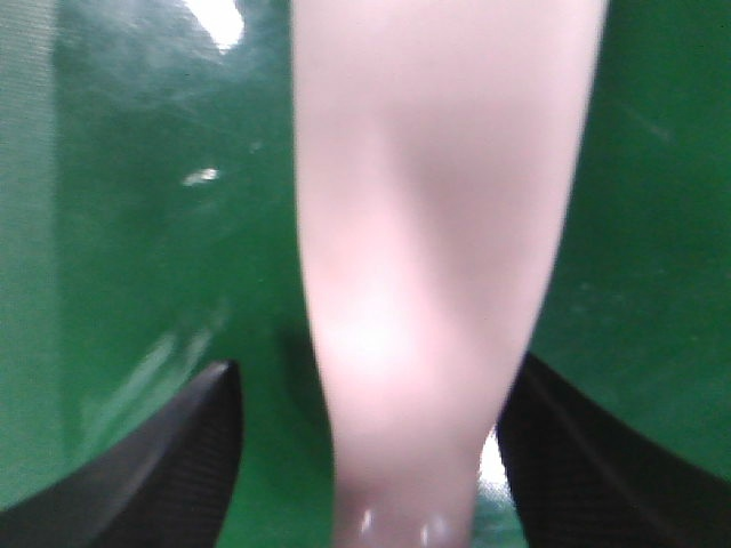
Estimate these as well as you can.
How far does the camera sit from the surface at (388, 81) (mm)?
79

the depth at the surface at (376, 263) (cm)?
9.0

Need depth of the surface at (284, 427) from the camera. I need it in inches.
6.6

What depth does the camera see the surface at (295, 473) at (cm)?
17.4

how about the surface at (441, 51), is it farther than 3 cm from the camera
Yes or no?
Yes

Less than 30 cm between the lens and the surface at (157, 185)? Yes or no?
Yes

